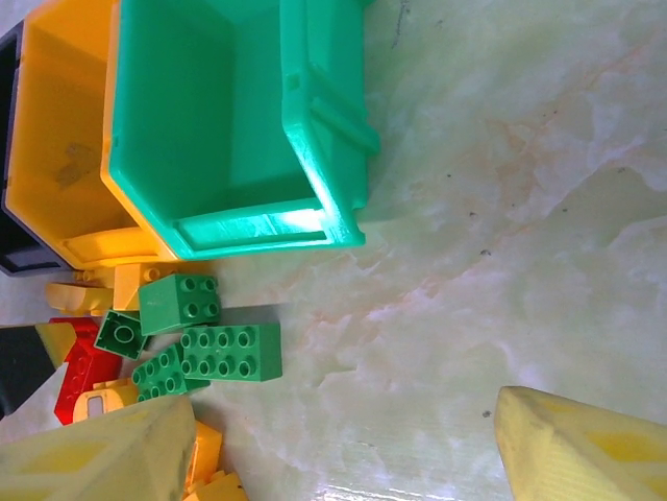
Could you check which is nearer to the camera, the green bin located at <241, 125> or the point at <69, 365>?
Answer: It's the green bin located at <241, 125>.
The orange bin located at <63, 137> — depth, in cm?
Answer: 29.5 cm, roughly.
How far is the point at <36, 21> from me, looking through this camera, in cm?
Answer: It's 28.1 cm away.
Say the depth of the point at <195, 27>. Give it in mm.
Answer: Roughly 254 mm.
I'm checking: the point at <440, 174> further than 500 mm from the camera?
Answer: no
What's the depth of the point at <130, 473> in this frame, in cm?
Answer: 6.8 cm from the camera.
